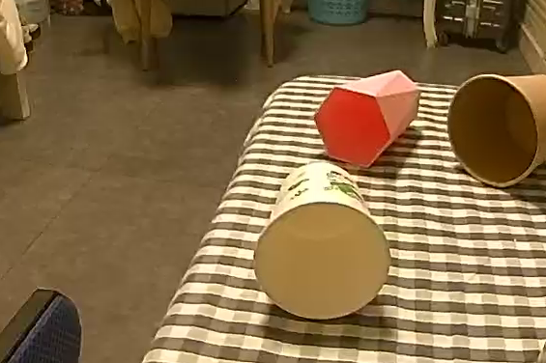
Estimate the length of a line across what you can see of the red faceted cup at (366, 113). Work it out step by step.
Real size ~ 6.0 cm
Edge pixels: (340, 85), (393, 142)
Size in pixels = sqrt((393 - 340)**2 + (142 - 85)**2) = 78 px
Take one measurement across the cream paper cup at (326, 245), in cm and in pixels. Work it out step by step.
Real size ~ 7.0 cm
Edge pixels: (266, 219), (389, 272)
Size in pixels = sqrt((389 - 266)**2 + (272 - 219)**2) = 134 px
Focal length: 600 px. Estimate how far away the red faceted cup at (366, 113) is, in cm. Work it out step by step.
Distance = focal length * real size / size in pixels = 600 * 6.0 / 78 = 46.2 cm
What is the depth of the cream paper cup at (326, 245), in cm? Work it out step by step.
Distance = focal length * real size / size in pixels = 600 * 7.0 / 134 = 31.3 cm
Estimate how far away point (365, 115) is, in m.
0.457
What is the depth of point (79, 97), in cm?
181.1
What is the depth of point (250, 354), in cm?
28.5
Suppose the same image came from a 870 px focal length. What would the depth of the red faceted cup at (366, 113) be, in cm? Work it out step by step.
Distance = focal length * real size / size in pixels = 870 * 6.0 / 78 = 66.9 cm
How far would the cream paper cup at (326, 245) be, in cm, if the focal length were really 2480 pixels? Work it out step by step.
Distance = focal length * real size / size in pixels = 2480 * 7.0 / 134 = 129.6 cm
